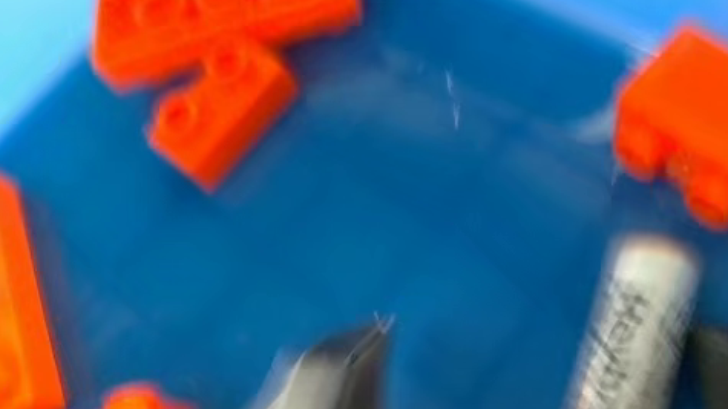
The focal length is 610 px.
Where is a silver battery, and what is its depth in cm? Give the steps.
Location: (621, 389)
Edges: (573, 377), (670, 402)
Apparent span = sqrt((670 - 573)**2 + (402 - 377)**2) = 100 px
Physical span ~ 1.6 cm
Depth = focal length * physical span / apparent span = 610 * 1.6 / 100 = 9.8 cm
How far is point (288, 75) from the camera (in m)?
0.131
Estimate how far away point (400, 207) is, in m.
0.122
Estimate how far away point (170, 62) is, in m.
0.134
